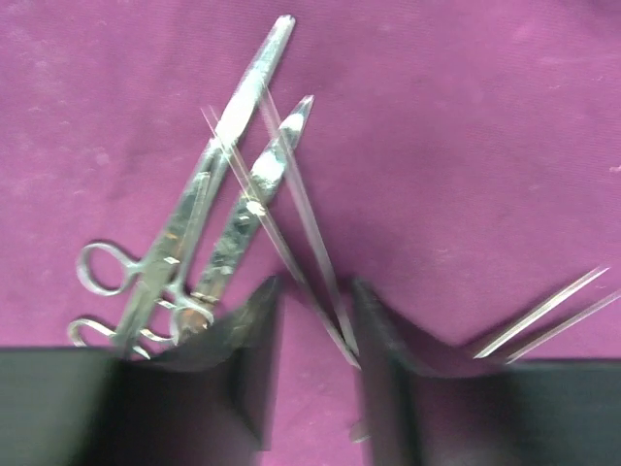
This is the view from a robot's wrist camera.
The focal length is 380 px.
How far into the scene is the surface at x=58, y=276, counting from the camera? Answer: 17.5 cm
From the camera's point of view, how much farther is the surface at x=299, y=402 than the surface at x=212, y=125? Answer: 6.1 cm
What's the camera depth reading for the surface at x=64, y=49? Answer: 12.3 cm
